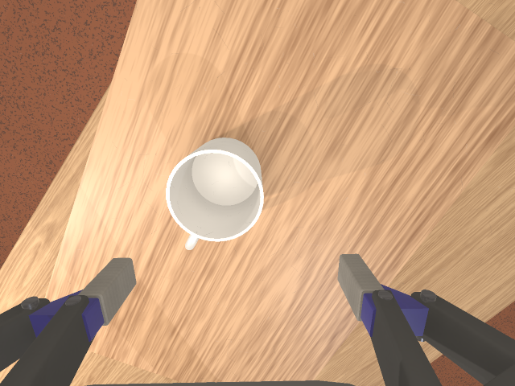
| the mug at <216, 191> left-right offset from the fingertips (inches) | left by 1.6 |
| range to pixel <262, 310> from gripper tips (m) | 0.305 |
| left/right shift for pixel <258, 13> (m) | right by 0.013 |
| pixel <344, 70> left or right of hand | right |
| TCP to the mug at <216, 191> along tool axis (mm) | 208 |
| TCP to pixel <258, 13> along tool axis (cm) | 21.0 |
